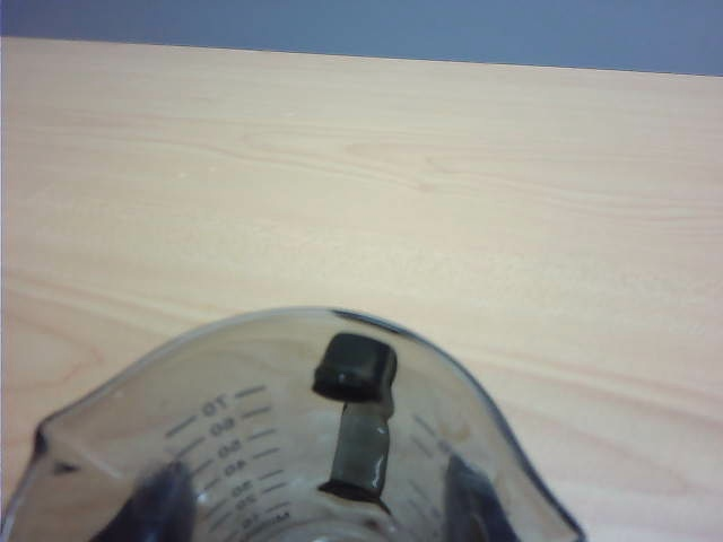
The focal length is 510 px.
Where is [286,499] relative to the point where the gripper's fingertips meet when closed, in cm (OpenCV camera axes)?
(-0.7, 0.6, 0.2)

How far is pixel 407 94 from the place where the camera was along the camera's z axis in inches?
15.01

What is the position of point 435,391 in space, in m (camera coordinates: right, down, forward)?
(0.014, 0.026, 0.109)

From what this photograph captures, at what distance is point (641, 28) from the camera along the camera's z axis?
40.1 cm

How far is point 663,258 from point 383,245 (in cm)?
11.7

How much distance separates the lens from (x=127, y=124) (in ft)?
1.100

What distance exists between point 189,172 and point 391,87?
0.182m

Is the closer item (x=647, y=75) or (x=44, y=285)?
(x=44, y=285)

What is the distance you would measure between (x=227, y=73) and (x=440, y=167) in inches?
9.13

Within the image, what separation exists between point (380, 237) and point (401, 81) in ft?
0.730

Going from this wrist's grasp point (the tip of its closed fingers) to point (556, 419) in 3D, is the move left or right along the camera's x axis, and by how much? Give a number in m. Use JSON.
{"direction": "right", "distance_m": 0.064}

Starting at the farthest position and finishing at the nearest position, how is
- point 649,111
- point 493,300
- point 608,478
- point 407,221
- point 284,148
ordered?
point 649,111 → point 284,148 → point 407,221 → point 493,300 → point 608,478

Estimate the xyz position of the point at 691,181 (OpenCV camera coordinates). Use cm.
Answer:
(17.0, -4.6, 27.0)

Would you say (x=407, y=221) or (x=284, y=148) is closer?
(x=407, y=221)

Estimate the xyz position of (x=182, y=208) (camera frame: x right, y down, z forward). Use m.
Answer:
(-0.090, -0.030, 0.250)

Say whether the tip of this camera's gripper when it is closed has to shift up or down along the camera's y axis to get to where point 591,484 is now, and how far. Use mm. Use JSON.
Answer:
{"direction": "down", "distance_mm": 19}

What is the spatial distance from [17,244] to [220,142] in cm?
12.7

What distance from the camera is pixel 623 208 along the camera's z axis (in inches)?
9.78

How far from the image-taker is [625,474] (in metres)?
0.137

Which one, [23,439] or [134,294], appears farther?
[134,294]

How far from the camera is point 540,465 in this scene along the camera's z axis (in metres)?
0.140

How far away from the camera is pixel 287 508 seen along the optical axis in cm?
9.8

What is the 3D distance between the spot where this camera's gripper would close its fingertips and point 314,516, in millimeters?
10

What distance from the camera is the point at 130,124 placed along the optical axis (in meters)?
0.337

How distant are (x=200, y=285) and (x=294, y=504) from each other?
0.123 metres

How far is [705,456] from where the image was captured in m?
0.142

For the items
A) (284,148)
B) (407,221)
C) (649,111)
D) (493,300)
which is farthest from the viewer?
(649,111)
